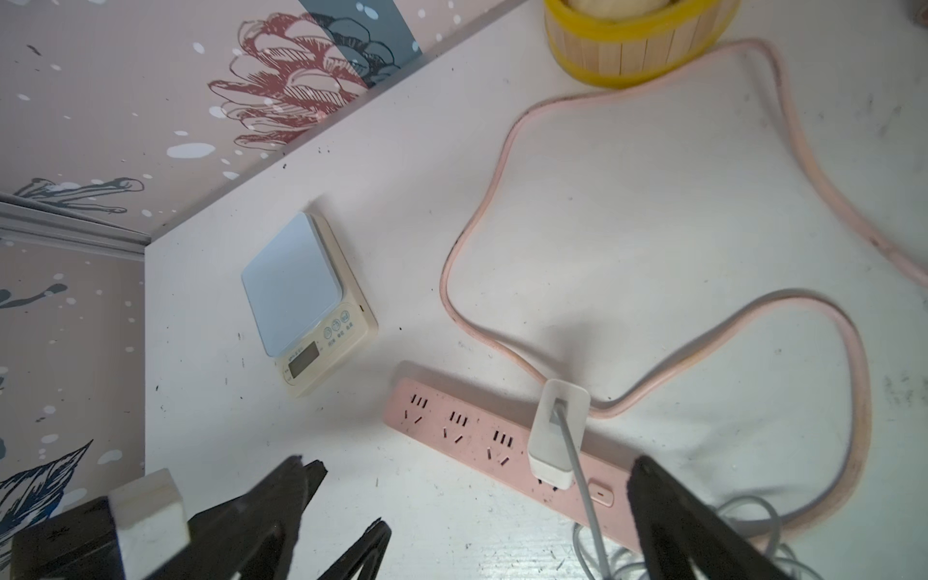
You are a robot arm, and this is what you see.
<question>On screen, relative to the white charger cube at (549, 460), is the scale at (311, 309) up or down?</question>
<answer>up</answer>
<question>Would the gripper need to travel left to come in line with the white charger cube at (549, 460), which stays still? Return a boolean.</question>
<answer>False</answer>
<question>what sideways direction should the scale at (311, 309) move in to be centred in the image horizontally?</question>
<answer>right</answer>
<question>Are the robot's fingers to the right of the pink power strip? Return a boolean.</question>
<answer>True</answer>
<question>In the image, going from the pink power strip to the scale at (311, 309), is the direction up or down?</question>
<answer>up</answer>
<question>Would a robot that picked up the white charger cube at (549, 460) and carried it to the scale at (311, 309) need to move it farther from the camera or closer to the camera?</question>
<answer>farther</answer>
